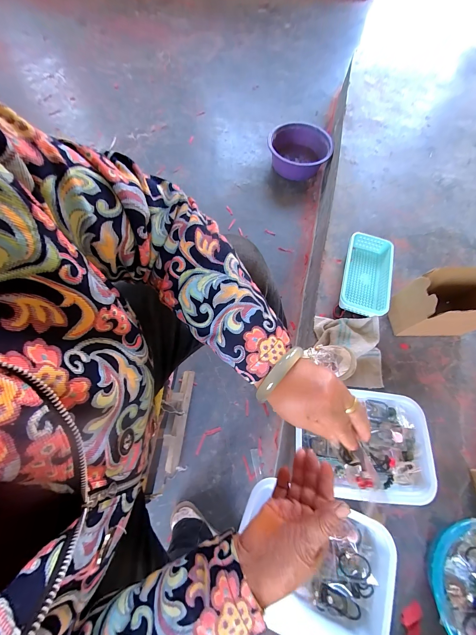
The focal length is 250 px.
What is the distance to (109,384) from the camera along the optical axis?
0.701 feet

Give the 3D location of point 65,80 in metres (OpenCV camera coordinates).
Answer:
(-1.142, -1.564, 1.625)

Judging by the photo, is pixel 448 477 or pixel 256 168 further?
pixel 256 168

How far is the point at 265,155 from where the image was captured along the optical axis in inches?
47.71

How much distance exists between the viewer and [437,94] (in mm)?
1136

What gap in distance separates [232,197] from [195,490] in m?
1.14

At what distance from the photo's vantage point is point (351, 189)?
2.944 feet

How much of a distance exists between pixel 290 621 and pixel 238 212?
1.23 meters

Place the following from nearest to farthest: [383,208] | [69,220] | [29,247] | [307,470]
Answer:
[29,247], [69,220], [307,470], [383,208]

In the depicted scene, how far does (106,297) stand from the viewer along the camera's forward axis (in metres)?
0.21

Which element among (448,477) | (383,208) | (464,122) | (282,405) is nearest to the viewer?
(282,405)

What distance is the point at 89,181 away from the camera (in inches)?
7.56

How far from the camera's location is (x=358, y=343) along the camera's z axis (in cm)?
65.1

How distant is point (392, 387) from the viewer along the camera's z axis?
2.130ft

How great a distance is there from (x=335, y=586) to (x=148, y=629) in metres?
0.45

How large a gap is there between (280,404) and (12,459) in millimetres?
207

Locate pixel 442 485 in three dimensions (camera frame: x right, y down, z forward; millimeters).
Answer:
(488, 401, 586)

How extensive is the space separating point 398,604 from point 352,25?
2.67 meters

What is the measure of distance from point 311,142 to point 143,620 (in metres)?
1.47

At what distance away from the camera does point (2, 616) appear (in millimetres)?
105

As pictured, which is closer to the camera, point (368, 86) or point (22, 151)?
point (22, 151)

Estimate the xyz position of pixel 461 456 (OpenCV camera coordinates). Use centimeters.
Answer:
(52.5, 32.7, 57.8)

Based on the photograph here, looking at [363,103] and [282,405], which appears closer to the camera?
[282,405]
